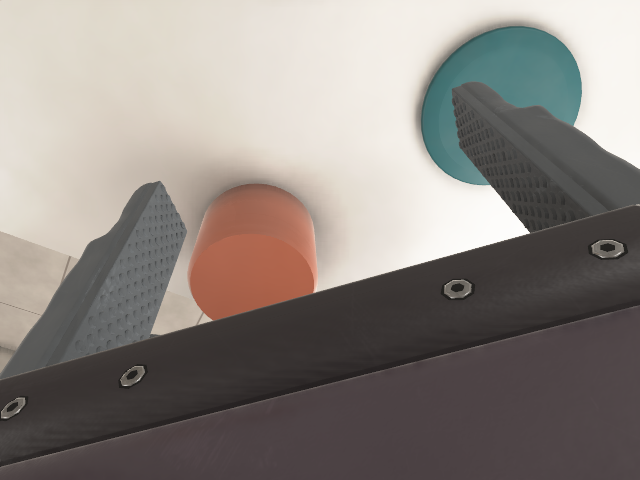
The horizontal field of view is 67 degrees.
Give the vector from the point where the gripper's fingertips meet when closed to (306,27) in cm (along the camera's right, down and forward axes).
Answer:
(-0.8, -15.3, 23.2)

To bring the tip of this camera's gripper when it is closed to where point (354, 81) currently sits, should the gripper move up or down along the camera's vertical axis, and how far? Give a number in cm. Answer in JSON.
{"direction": "up", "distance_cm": 11.6}

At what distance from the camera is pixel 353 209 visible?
511 mm

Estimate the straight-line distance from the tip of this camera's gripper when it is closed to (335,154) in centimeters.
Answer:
30.0

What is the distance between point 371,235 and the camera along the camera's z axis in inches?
20.82

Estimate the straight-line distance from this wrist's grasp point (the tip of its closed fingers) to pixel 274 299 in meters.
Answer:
0.284

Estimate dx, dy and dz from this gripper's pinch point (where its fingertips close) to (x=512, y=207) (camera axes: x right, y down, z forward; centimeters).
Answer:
(5.8, 1.9, -4.7)

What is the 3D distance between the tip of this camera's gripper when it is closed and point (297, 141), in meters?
0.293

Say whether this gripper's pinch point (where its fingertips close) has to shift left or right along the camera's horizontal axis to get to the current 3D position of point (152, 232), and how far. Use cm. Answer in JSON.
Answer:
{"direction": "left", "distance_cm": 5.3}

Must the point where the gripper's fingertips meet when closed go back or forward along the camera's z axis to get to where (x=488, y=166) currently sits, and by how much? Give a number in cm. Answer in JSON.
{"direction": "back", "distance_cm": 3.2}

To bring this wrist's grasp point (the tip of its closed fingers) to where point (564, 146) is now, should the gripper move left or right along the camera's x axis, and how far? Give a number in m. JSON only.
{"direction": "right", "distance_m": 0.060}

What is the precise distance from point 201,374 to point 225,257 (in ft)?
1.183

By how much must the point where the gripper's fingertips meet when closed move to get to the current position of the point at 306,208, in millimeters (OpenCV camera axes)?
(-11, -4, 324)

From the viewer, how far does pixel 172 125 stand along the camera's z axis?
0.454m

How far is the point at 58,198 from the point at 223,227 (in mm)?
192

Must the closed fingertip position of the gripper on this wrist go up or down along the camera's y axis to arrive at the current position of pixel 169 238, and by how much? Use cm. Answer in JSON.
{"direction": "down", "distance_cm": 2.8}

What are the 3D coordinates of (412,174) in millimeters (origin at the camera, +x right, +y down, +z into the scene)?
(94, -67, 493)

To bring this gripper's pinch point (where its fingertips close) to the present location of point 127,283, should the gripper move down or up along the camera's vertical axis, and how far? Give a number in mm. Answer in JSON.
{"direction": "down", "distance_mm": 41}

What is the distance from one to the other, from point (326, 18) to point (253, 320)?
0.392 meters

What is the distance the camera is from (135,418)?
2.63 inches
